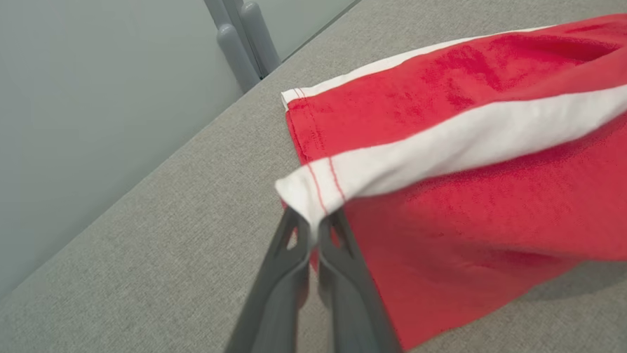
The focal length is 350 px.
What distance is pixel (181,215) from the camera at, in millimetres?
243 mm
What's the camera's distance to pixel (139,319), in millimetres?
209 mm
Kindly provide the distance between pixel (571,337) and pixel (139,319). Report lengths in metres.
0.247 m
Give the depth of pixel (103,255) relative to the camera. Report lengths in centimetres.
23.9 cm
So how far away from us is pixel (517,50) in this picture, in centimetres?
24.4 cm
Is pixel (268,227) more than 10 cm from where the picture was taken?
yep
